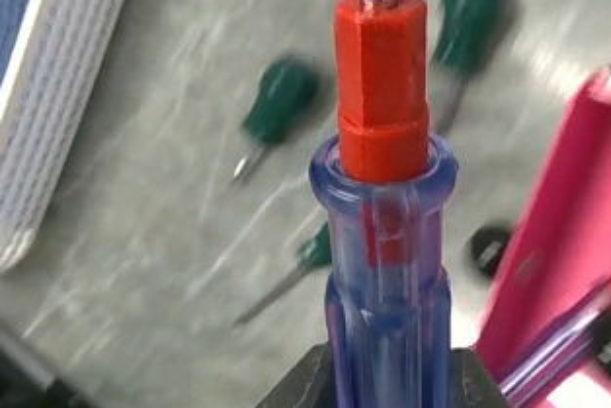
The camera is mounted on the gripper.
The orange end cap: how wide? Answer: 11 mm.
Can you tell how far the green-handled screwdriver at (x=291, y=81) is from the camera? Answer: 460 mm.
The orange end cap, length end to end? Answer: 24 mm.
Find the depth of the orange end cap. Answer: 94 mm.
